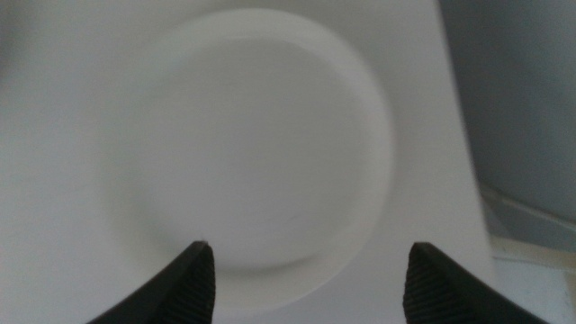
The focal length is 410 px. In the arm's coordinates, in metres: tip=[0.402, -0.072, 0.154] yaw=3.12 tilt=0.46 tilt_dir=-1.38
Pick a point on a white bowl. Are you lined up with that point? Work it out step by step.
White bowl: at (261, 152)
Going straight down, the gripper lands at: (321, 231)
Error right in the image ≈ -0.040 m
Error up in the image ≈ 0.052 m
Image right, in the arm's axes = (cos(yaw), sin(yaw)) = (cos(3.12), sin(3.12)) = (-1.000, 0.022)
Image up, in the arm's axes = (-sin(yaw), cos(yaw)) = (-0.022, -1.000)
Move = error right × image right + error up × image up = -0.040 × (-1.000, 0.022) + 0.052 × (-0.022, -1.000) = (0.039, -0.053) m
New position = tip + move = (0.402, -0.072) + (0.039, -0.053) = (0.441, -0.125) m
Length of the move = √(0.039² + (-0.053)²) = 0.066 m
Lined up (within 0.02 m)? 0.066 ≥ 0.02, so no
